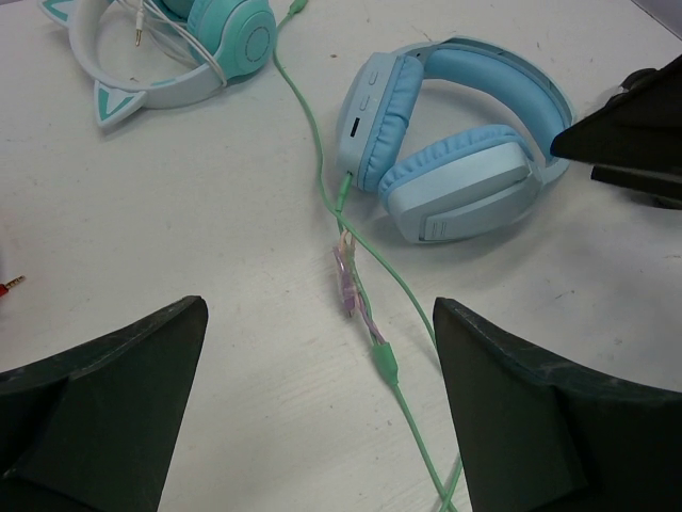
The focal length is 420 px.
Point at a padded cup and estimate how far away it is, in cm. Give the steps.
Position in the image: (472, 141)
Endpoints: (379, 183), (522, 137)
Size in the image = √((522 − 379)² + (183 − 137)²) = 150 px
True size ≈ 10.2 cm
Depth = focal length × true size / size in the image = 420 × 10.2 / 150 = 28.6 cm
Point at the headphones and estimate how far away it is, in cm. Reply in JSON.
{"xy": [474, 181], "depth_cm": 27.6}
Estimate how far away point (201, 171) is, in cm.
37.4
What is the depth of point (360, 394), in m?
0.30
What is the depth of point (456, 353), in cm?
12.0
